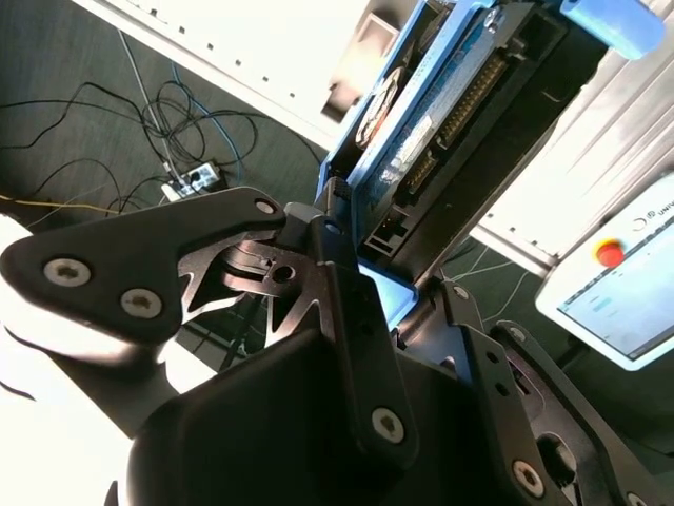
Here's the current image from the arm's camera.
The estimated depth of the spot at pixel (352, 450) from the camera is 63 mm.
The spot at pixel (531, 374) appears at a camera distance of 112 mm.
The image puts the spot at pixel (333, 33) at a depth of 498 mm.
